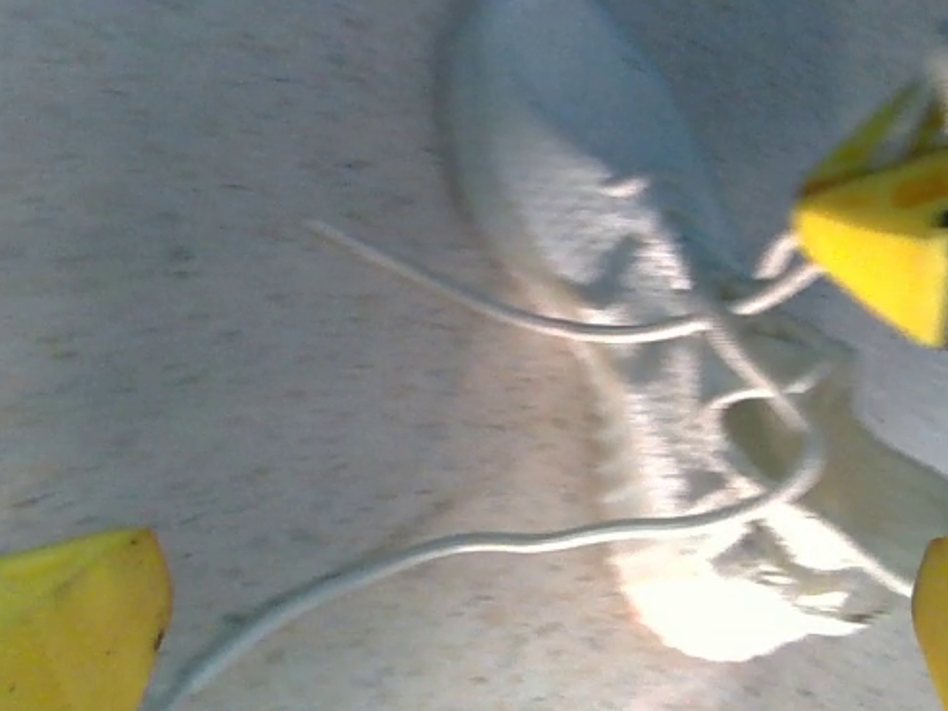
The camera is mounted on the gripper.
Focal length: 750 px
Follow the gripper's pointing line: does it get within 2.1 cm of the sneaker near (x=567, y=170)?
yep
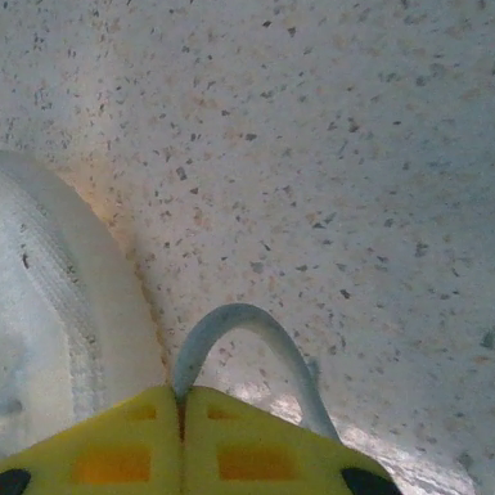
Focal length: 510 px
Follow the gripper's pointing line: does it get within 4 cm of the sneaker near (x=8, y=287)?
nope
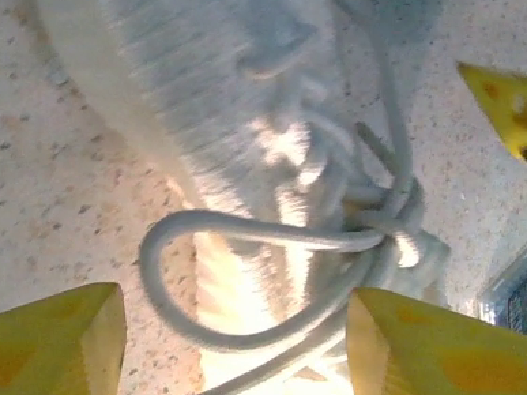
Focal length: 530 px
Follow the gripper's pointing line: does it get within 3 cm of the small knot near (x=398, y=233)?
nope
